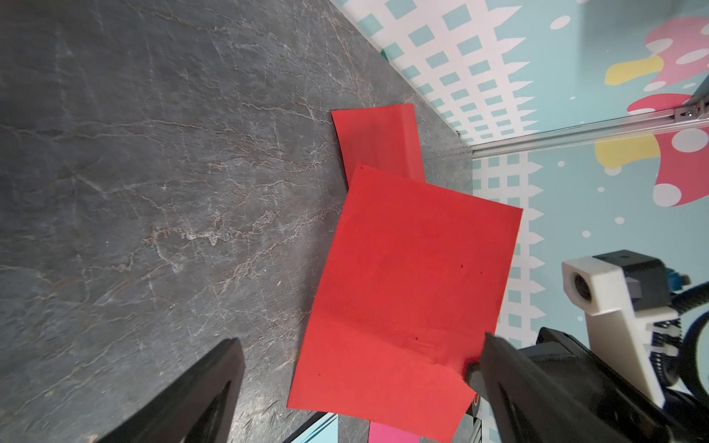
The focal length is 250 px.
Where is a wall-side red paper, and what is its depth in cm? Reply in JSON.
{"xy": [404, 314], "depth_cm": 20.9}
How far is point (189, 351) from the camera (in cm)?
15.6
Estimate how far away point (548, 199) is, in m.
0.65
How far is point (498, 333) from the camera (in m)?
0.69
